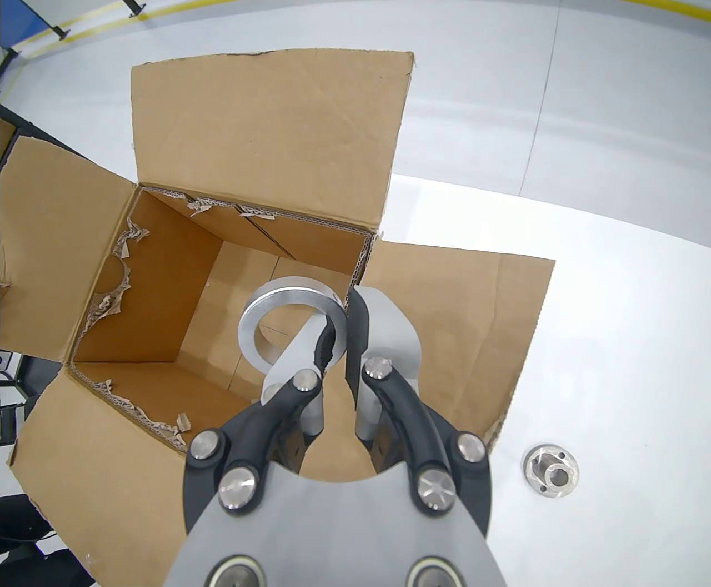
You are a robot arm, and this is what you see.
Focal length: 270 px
The estimated depth of point (395, 377) from the camera is 0.08 m.
Checking point (399, 40) against point (85, 391), the farther from the camera turns out to be point (399, 40).
The flange at (550, 464) is at a depth of 0.29 m.
